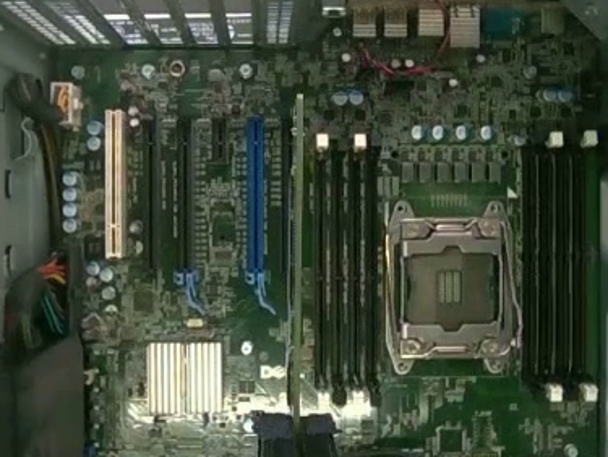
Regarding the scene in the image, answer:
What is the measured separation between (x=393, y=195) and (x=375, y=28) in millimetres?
98

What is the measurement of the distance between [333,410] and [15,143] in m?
0.235

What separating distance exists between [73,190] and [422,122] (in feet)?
0.690

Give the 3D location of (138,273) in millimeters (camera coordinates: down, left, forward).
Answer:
(27, 99, 377)

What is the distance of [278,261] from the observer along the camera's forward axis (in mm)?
382

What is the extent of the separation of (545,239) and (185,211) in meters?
0.215

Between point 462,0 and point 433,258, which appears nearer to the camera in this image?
point 462,0

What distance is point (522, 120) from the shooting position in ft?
1.274

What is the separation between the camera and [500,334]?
1.279 ft

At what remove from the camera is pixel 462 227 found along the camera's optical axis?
0.386m

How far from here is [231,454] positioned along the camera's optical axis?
0.386 m

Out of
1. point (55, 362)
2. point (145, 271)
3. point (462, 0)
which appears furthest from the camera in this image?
point (145, 271)

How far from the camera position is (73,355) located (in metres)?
0.338

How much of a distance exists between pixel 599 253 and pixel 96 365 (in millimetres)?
309

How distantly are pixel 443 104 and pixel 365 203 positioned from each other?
0.076 m

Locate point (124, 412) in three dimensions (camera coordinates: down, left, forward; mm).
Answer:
(110, 108, 380)

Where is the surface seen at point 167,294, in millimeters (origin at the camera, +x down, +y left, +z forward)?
(39, 81, 379)

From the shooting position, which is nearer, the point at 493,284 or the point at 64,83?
the point at 64,83

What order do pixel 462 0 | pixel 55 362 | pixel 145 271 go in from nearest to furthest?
pixel 55 362, pixel 462 0, pixel 145 271

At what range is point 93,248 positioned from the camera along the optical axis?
37.0 centimetres

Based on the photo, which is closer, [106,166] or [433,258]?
[106,166]

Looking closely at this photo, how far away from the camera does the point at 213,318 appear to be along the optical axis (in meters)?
0.381

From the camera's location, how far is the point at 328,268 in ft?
1.258
